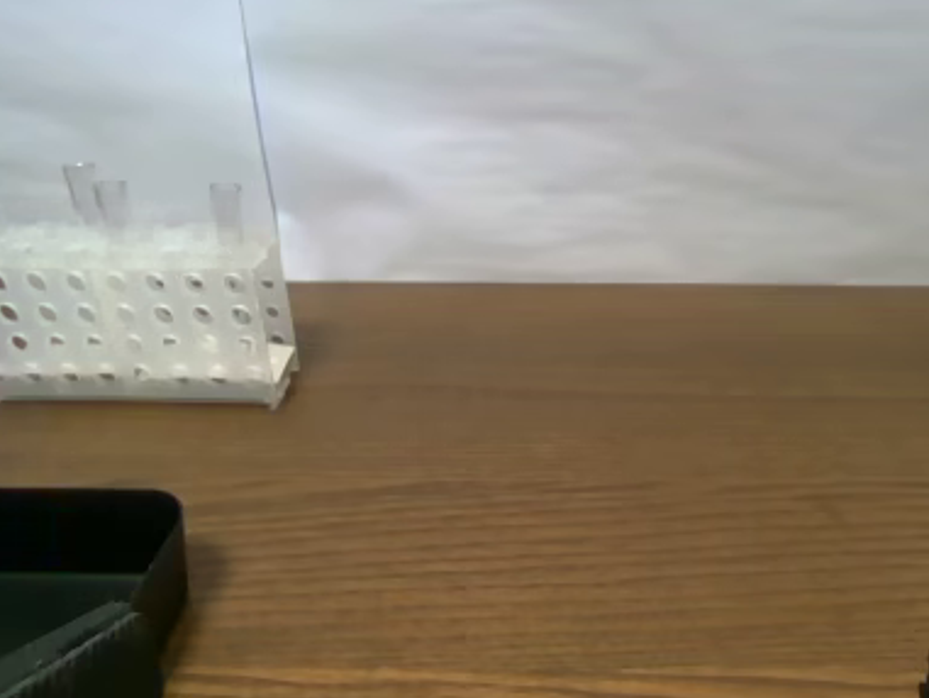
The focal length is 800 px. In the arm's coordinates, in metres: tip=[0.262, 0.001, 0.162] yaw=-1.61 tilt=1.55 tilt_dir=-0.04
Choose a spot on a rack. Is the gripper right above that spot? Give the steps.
Rack: pixel (118, 320)
Where the gripper would land: below the image
Gap right in the image ≈ -0.250 m
Gap up in the image ≈ 0.347 m
Image right, in the arm's axes = (cos(yaw), sin(yaw)) = (cos(-1.61), sin(-1.61)) = (-0.039, -0.999)
Image up, in the arm's axes = (-sin(yaw), cos(yaw)) = (0.999, -0.039)
Move = gap right × image right + gap up × image up = -0.250 × (-0.039, -0.999) + 0.347 × (0.999, -0.039) = (0.356, 0.236) m
Target = tip + move = (0.262, 0.001) + (0.356, 0.236) = (0.618, 0.237) m
Distance to move = √(0.356² + 0.236²) = 0.427 m
Lined up (within 0.02 m)? 0.427 ≥ 0.02, so no
